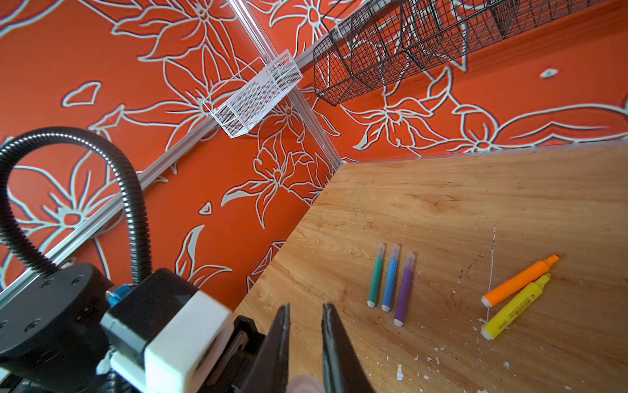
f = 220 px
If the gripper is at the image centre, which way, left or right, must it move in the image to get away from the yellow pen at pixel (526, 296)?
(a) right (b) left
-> (b)
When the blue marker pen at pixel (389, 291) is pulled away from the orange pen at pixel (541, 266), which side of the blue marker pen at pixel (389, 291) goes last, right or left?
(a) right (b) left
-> (a)
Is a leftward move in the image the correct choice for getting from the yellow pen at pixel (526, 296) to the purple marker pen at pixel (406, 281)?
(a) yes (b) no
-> (a)
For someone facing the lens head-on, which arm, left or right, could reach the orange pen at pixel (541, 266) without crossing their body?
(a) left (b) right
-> (a)
